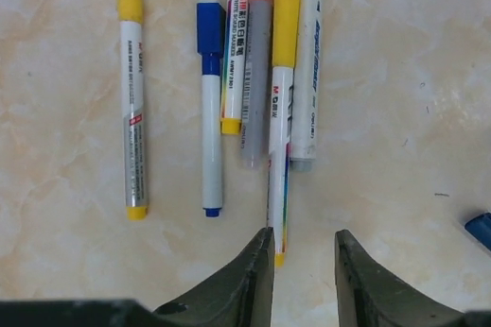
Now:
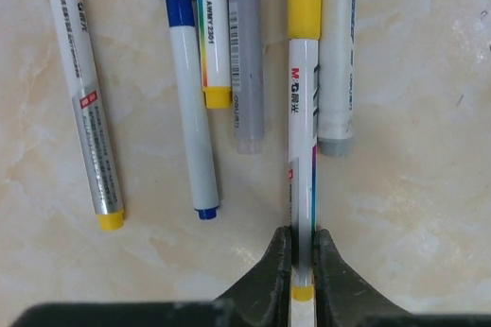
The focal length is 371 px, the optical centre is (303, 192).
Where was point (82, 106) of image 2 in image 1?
[130, 124]
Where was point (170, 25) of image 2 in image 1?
[203, 73]
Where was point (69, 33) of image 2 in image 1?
[130, 73]
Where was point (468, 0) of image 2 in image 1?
[412, 75]
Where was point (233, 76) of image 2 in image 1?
[243, 112]
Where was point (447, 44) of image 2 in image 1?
[396, 103]
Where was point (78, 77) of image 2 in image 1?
[131, 103]
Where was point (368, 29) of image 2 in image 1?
[342, 88]
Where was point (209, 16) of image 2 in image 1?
[231, 70]
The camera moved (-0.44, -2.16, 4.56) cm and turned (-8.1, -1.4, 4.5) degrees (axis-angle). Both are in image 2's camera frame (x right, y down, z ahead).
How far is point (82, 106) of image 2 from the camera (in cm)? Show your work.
Match in image 1: (130, 124)
Lens distortion: small
Corrected for the turn = (130, 124) rotated by (8.1, 1.4, -4.5) degrees = (128, 83)
Shift in x = 128 − 82 = 46 px
Pixels from centre = 128 − 303 = -175 px
Depth = (focal length × move right − pixels from centre × move ahead) / shift = (371 × (-0.44) − (-175) × 4.56) / 46 = (-163.24 − (-798)) / 46 = 634.76 / 46 = 13.8 cm
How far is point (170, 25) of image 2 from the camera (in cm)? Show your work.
Match in image 1: (203, 73)
Lens distortion: small
Corrected for the turn = (203, 73) rotated by (8.1, 1.4, -4.5) degrees = (196, 22)
Shift in x = 196 − 170 = 26 px
Pixels from centre = 196 − 303 = -107 px
Depth = (focal length × move right − pixels from centre × move ahead) / shift = (371 × (-0.44) − (-107) × 4.56) / 26 = (-163.24 − (-487.92)) / 26 = 324.68 / 26 = 12.5 cm
